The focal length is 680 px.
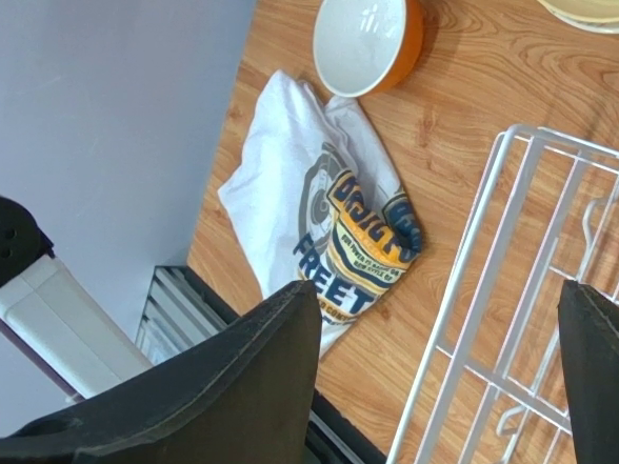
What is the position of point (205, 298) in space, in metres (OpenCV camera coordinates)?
(-0.123, 0.082, 0.887)

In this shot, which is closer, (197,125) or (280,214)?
(280,214)

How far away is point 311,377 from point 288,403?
0.020 m

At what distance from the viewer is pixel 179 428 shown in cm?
7.7

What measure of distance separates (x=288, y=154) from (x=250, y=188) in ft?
0.265

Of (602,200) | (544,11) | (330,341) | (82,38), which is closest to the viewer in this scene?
(602,200)

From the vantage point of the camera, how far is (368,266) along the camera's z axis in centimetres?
59.4

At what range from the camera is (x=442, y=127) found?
0.576 metres

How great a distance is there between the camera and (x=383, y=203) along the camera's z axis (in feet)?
2.006

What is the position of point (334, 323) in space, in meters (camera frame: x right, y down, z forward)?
(0.026, 0.085, 0.641)

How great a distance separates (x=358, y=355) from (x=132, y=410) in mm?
579

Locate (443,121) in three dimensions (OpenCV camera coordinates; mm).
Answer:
(117, -95, 574)

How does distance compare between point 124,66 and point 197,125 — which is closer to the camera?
point 124,66

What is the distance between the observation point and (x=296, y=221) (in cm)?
67.6

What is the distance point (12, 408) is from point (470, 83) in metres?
0.753

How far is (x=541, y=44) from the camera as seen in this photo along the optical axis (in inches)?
19.62

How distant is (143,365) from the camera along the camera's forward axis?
24.58 inches

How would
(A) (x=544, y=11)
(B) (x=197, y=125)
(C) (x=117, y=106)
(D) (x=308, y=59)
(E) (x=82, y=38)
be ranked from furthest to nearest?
(B) (x=197, y=125), (C) (x=117, y=106), (E) (x=82, y=38), (D) (x=308, y=59), (A) (x=544, y=11)

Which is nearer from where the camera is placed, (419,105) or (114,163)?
(419,105)

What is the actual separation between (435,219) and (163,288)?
0.486 meters

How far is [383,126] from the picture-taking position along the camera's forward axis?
2.080ft

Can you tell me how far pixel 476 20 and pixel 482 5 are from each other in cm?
1.3

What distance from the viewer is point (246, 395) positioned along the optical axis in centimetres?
9.9
